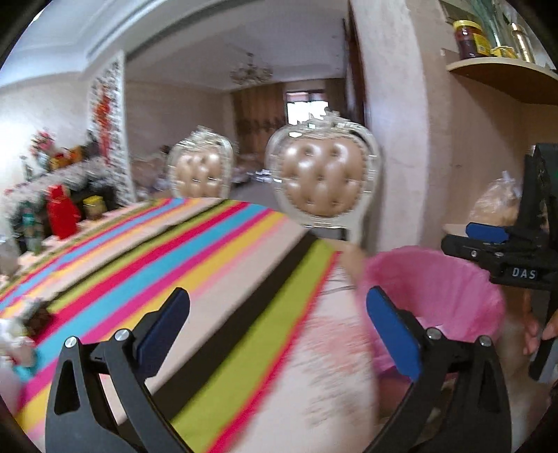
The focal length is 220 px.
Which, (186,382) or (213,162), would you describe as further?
(213,162)

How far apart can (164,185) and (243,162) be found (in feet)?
7.438

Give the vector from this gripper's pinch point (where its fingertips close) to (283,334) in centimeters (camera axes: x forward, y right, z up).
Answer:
(9.4, 0.6, -8.5)

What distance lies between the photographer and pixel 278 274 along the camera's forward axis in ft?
1.100

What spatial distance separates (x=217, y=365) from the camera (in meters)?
0.185

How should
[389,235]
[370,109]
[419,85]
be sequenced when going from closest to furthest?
1. [419,85]
2. [389,235]
3. [370,109]

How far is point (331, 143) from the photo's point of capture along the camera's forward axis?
935 mm

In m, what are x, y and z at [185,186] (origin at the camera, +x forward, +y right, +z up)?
(1.348, -0.632, 0.293)

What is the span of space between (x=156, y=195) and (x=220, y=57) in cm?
265.8

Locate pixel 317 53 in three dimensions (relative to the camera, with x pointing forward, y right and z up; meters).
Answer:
(2.956, 0.716, 3.259)

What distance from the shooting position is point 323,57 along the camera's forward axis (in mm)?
3096

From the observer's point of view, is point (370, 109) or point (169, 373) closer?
point (169, 373)

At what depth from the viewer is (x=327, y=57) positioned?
3059 millimetres

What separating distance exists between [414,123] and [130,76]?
13.156 feet

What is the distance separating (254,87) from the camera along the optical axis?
4794 mm

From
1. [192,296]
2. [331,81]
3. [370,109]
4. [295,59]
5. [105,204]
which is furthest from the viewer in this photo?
[331,81]

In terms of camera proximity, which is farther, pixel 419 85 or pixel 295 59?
pixel 295 59

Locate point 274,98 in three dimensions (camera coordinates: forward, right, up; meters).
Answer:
(4.817, -0.093, 3.390)

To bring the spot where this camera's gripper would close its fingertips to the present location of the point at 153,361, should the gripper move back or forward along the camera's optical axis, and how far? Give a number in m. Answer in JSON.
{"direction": "back", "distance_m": 0.068}

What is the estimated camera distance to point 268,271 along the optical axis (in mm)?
347

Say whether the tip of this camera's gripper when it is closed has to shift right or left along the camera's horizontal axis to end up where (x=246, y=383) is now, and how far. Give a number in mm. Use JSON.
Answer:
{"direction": "left", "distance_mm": 30}

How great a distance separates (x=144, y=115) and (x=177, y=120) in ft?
2.920

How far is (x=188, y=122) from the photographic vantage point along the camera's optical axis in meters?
3.988

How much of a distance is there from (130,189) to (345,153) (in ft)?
7.780

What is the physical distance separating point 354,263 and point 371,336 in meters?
0.655

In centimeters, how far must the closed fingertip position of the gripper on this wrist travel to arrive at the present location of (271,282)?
19.3

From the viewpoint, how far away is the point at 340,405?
0.136m
